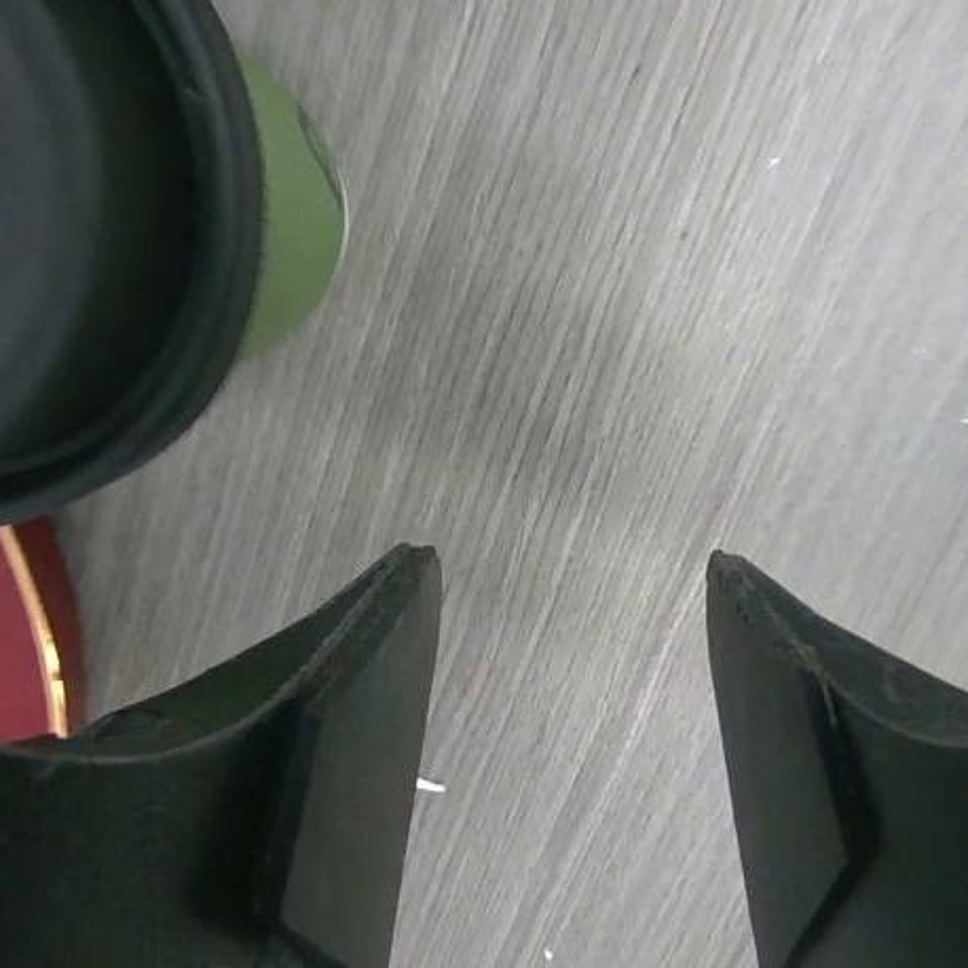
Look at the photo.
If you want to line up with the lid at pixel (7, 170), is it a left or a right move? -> The lid at pixel (7, 170)? left.
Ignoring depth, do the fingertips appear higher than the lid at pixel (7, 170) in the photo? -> No.
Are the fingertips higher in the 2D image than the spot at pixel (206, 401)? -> No.
